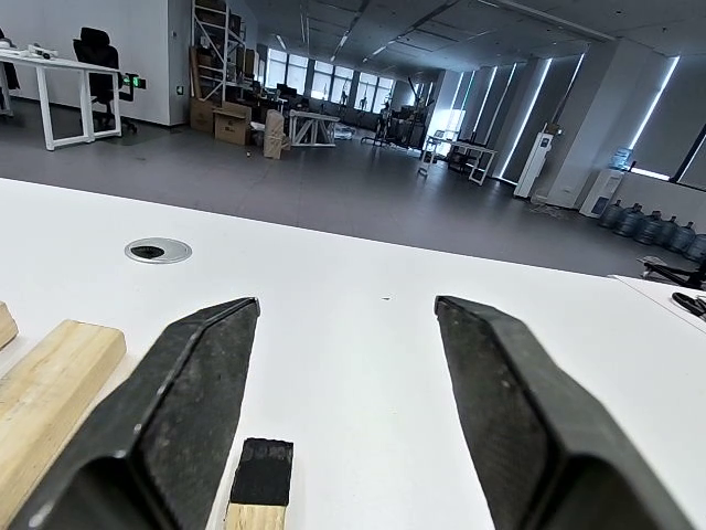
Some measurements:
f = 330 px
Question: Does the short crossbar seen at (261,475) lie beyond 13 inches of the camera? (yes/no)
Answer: no

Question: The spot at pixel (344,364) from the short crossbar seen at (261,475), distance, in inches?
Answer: around 4.0 inches

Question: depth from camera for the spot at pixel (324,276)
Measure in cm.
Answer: around 35.9 centimeters

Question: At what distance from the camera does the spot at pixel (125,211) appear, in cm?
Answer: around 39.2 centimeters

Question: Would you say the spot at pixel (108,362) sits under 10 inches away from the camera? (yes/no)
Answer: yes

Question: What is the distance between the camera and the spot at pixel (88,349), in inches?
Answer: around 7.2 inches

